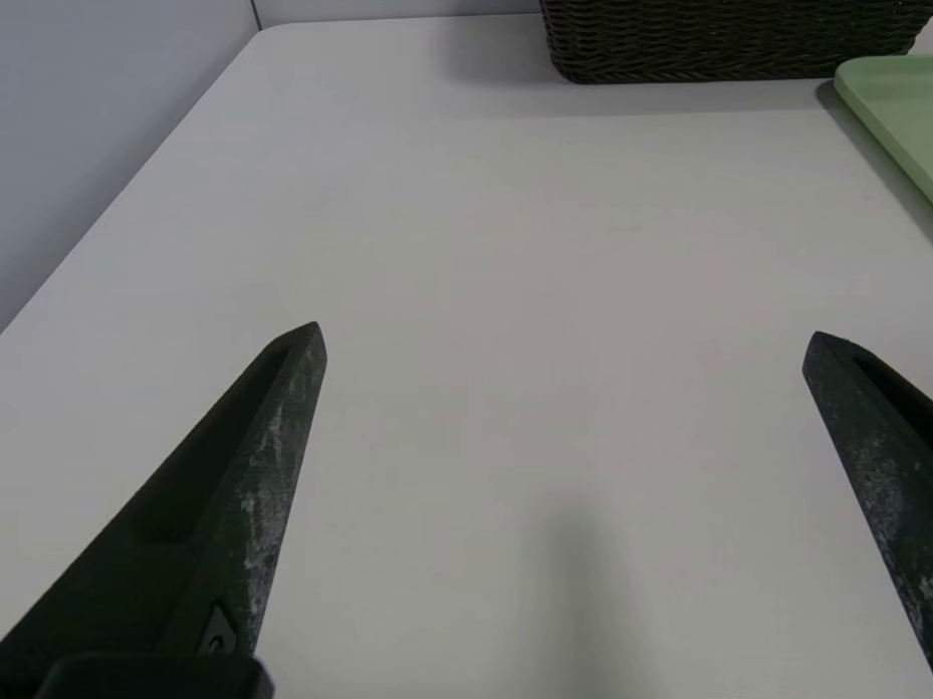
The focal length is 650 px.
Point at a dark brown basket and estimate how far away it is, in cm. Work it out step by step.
Location: (623, 41)
Edge pixels: (548, 41), (913, 41)
Size in pixels = 913 - 548 = 365 px
Real size ≈ 23.6 cm
Distance = focal length * real size / size in pixels = 650 * 23.6 / 365 = 42.0 cm
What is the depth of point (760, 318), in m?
0.26
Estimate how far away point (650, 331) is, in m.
0.26
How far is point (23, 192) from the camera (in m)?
0.32
